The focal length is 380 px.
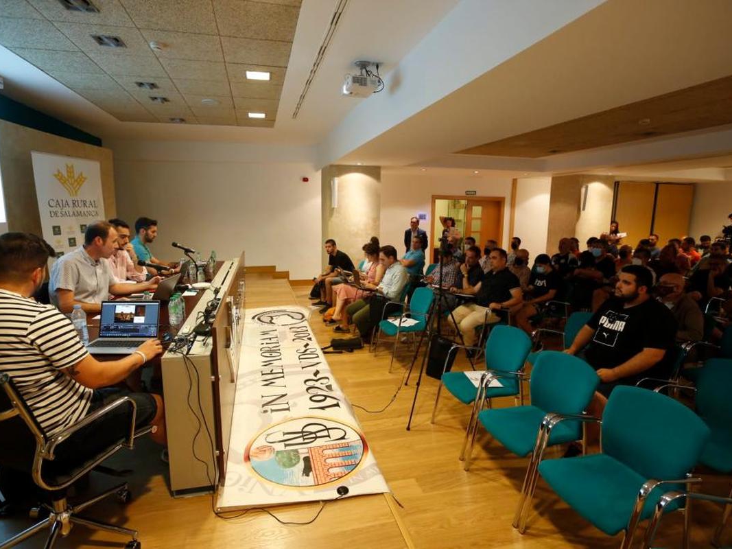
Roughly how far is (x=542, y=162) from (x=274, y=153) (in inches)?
234

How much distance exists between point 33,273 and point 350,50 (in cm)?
277

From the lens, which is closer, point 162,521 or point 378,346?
point 162,521

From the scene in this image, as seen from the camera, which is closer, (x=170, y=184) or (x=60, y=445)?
(x=60, y=445)

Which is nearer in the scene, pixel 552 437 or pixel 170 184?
pixel 552 437

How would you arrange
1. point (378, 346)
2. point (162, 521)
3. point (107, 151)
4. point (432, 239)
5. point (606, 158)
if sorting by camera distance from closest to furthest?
point (162, 521), point (378, 346), point (107, 151), point (606, 158), point (432, 239)

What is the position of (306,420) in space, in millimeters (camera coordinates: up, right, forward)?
(-1156, -476, 2997)

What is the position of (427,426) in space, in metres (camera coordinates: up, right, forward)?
(-1.22, 0.48, 3.07)

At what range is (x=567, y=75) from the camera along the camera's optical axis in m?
2.35

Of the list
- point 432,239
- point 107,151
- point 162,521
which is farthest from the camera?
point 432,239

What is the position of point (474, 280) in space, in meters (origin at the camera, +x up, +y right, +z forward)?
(-0.08, 1.44, 5.17)

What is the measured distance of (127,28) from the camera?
2.71 metres

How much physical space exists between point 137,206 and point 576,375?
8.26 m

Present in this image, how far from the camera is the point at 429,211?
392 inches

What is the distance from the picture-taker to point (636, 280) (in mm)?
2624

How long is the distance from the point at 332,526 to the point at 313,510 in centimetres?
16

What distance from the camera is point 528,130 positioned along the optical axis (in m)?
4.05

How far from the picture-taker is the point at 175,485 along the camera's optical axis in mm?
2180

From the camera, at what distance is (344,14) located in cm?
259

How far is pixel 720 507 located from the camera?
7.64 ft

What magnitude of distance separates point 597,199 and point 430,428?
352 inches

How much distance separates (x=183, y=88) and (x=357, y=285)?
10.5ft

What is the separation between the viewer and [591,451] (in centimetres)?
269
